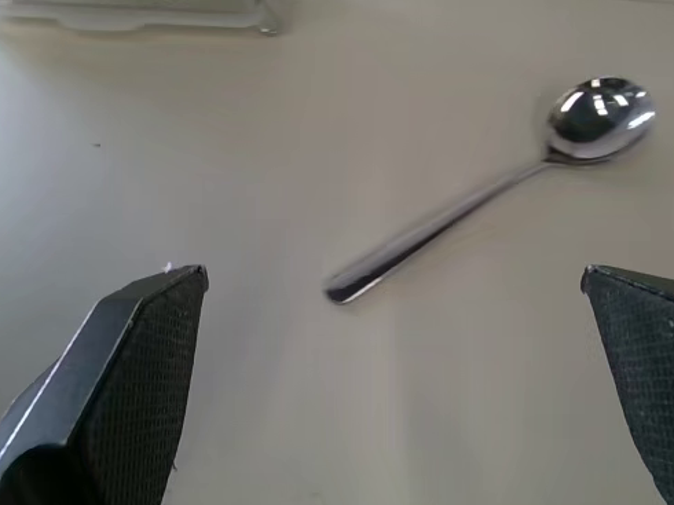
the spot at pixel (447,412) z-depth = 19 cm
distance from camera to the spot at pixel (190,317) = 9 cm
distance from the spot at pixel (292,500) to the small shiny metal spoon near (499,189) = 16 cm
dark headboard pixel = Not in this picture
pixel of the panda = Not visible
